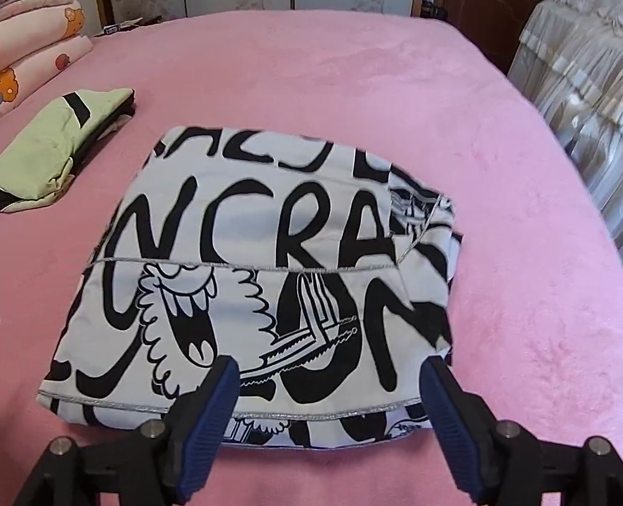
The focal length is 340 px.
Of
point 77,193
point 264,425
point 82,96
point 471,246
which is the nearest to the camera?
point 264,425

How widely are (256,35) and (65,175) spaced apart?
0.702m

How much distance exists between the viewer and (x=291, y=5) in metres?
1.614

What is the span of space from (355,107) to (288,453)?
464mm

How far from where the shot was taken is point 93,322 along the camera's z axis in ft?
0.621

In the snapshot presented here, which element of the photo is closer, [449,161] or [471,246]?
[471,246]

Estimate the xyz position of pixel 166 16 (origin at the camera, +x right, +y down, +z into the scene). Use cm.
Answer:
(-97.7, -157.3, 168.8)

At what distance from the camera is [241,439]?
6.51 inches

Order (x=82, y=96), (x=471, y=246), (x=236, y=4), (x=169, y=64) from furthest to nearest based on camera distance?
1. (x=236, y=4)
2. (x=169, y=64)
3. (x=82, y=96)
4. (x=471, y=246)

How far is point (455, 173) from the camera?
1.222ft

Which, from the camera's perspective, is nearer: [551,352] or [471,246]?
[551,352]

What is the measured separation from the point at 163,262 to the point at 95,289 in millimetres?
56

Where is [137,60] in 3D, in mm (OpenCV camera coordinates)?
(-510, -562, 774)

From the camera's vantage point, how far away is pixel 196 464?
68 mm

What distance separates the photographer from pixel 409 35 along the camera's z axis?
844mm

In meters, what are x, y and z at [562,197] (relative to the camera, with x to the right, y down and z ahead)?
(0.329, -0.079, 0.354)

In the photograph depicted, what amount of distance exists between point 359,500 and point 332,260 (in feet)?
0.536

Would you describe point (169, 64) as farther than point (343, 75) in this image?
Yes

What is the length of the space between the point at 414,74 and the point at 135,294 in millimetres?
638

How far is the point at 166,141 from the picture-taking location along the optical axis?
0.974 ft

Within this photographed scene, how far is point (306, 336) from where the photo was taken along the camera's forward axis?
201mm

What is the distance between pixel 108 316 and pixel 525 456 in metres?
0.230

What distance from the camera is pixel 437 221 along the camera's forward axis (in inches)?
10.15
